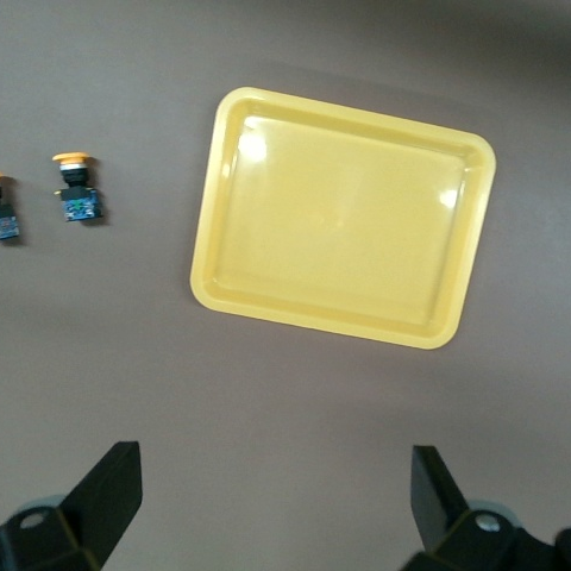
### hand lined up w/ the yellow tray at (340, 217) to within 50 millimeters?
no

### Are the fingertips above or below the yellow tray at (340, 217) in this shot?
below

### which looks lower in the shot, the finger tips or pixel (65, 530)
pixel (65, 530)

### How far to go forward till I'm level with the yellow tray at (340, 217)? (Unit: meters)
0.425 meters

